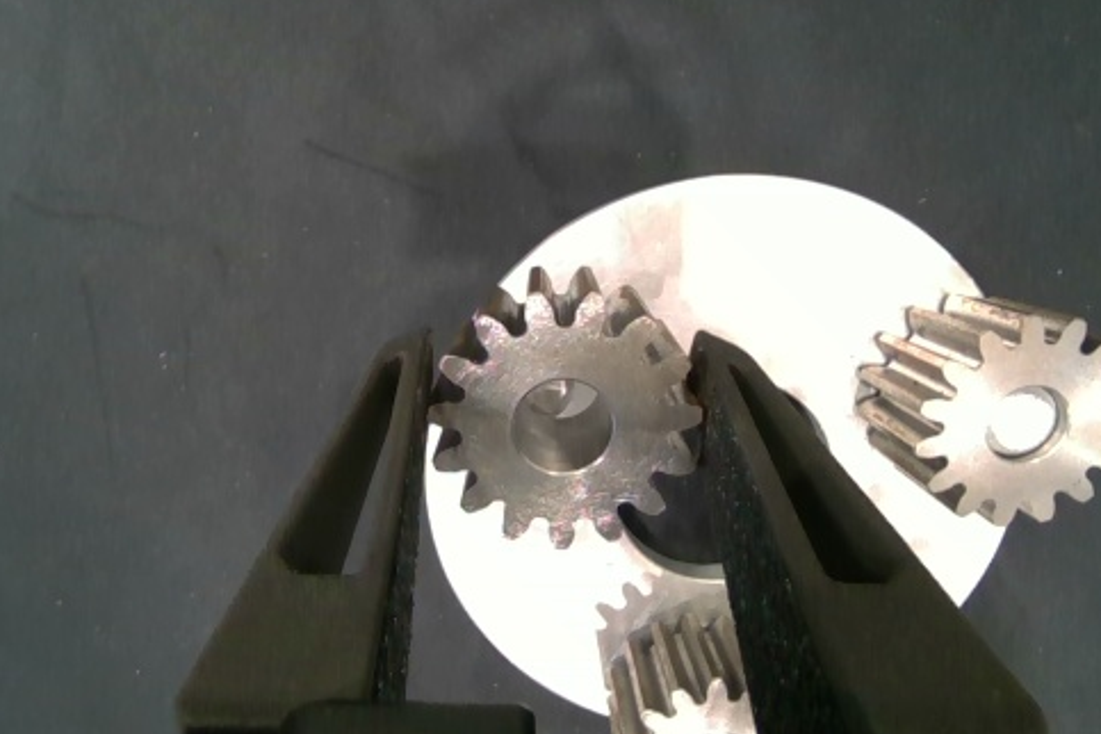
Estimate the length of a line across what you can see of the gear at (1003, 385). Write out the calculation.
Actual span ≈ 4.0 cm
Edges: (970, 511), (1024, 306)
Apparent span = sqrt((1024 - 970)^2 + (511 - 306)^2) = 212 px
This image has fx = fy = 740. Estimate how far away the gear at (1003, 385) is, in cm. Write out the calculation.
Distance from the camera = focal length * actual span / apparent span = 740 * 4.0 / 212 = 14.0 cm
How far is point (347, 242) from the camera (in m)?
0.165
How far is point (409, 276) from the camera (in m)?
0.166
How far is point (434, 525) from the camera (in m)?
0.175
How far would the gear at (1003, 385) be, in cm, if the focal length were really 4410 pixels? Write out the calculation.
Distance from the camera = focal length * actual span / apparent span = 4410 * 4.0 / 212 = 83.2 cm
